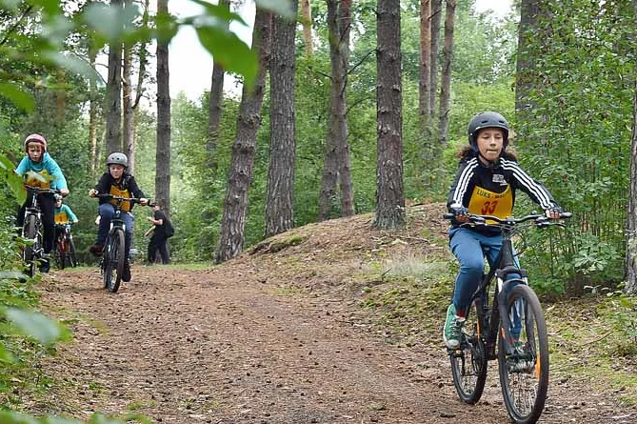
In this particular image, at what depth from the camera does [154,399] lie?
699 cm

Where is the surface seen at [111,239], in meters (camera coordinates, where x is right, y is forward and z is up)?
(-3.00, 13.06, -0.40)

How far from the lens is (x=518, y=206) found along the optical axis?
10.5m

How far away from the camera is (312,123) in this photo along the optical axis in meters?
29.2

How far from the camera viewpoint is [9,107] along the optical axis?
60.9 ft

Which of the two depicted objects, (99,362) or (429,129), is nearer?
(99,362)

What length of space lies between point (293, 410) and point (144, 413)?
1078 mm

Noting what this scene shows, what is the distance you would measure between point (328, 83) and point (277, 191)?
997 centimetres

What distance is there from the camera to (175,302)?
39.3 ft

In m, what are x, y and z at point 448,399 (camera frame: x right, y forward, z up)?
(1.03, 7.14, -1.49)

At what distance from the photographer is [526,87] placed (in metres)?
12.1

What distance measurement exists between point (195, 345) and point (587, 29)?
19.3 ft

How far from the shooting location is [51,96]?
62.7 inches

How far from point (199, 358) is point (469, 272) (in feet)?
10.4

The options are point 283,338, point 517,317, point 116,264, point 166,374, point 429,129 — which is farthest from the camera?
point 429,129

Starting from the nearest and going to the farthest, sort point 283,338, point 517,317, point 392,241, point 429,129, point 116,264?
point 517,317 < point 283,338 < point 116,264 < point 392,241 < point 429,129

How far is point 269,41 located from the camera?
20894mm

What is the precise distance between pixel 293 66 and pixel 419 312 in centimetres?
1112

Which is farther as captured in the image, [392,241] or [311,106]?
[311,106]

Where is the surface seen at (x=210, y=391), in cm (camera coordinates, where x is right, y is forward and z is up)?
(-87, 727, -144)

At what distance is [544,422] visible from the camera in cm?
635

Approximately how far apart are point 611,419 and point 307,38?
30.3 meters

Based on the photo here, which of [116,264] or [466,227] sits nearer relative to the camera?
[466,227]
